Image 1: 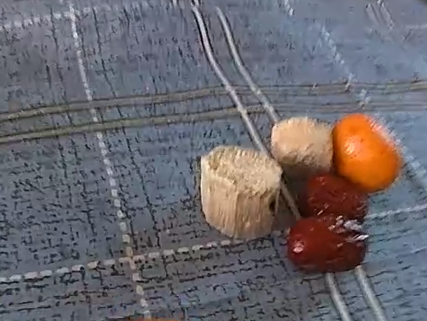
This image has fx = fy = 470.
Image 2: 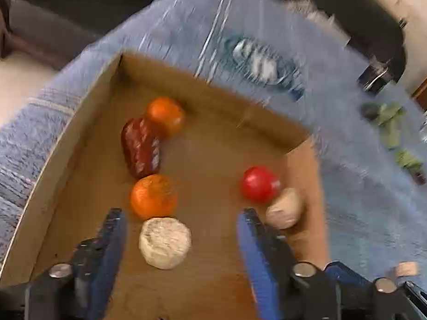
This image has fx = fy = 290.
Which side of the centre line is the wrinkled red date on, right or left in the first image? right
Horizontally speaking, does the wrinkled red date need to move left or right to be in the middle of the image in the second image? right
